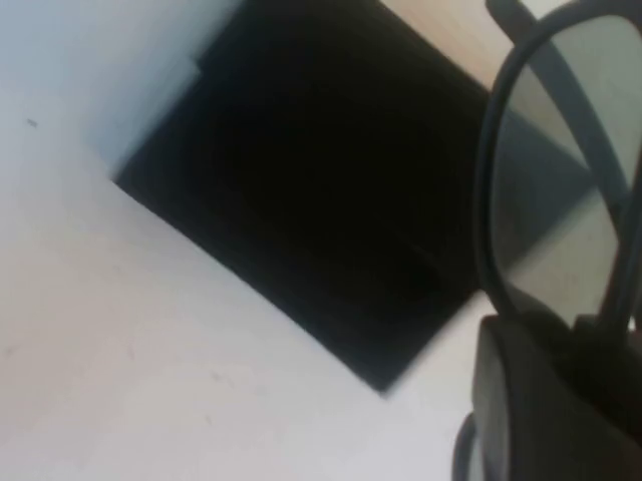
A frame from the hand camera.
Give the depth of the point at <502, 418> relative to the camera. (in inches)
3.2 inches.
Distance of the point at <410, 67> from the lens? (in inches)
11.0 inches.
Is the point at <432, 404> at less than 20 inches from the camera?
Yes.
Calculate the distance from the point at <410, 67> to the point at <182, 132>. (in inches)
4.5 inches.
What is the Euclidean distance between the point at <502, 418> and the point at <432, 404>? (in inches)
9.0 inches.
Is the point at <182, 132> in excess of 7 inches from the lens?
Yes.
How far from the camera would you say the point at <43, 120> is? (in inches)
12.2 inches.
